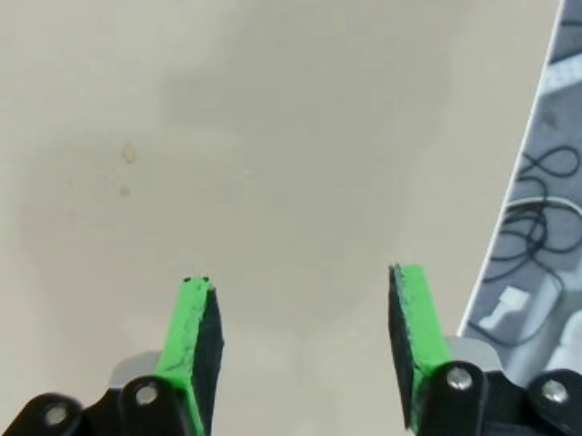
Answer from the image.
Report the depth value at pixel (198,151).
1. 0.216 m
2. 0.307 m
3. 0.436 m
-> 2.
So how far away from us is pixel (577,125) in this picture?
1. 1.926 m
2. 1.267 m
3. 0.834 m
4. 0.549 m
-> 2.
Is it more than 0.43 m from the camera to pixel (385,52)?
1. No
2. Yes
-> 1.
